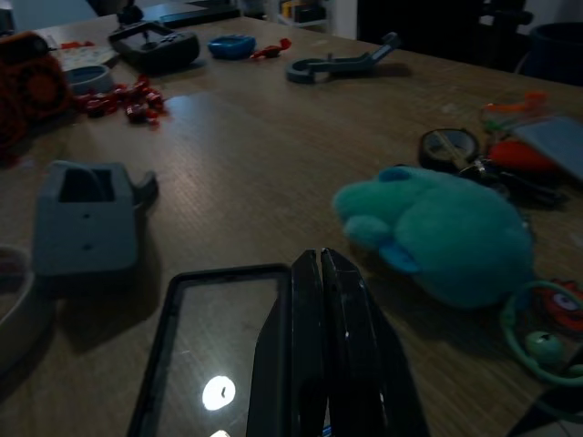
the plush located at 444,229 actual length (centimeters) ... 8.7
